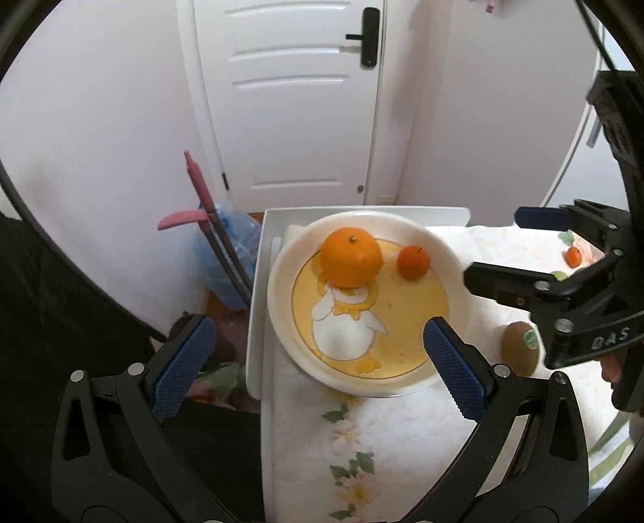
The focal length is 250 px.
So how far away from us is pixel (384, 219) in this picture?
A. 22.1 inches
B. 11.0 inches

B

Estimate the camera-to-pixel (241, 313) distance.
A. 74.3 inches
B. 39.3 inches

B

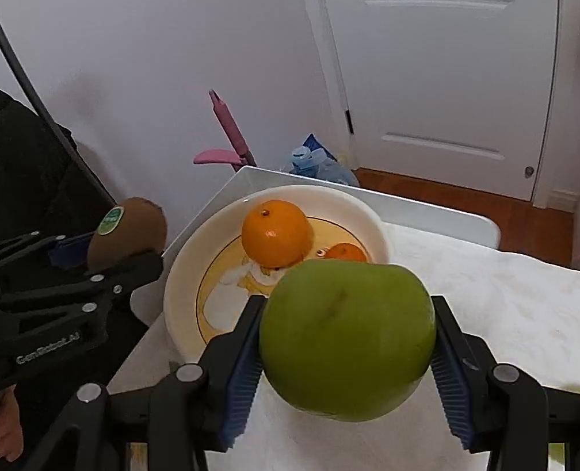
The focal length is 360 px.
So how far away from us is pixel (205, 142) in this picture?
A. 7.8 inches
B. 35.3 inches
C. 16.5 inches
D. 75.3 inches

B

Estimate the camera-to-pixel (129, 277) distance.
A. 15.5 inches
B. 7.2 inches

B

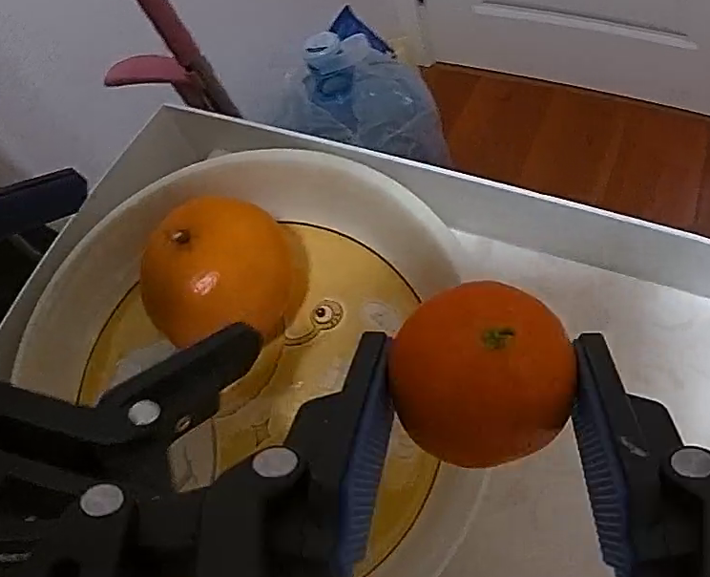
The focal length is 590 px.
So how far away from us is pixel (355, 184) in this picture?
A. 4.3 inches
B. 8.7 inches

B

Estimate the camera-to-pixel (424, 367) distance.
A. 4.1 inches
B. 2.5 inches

A

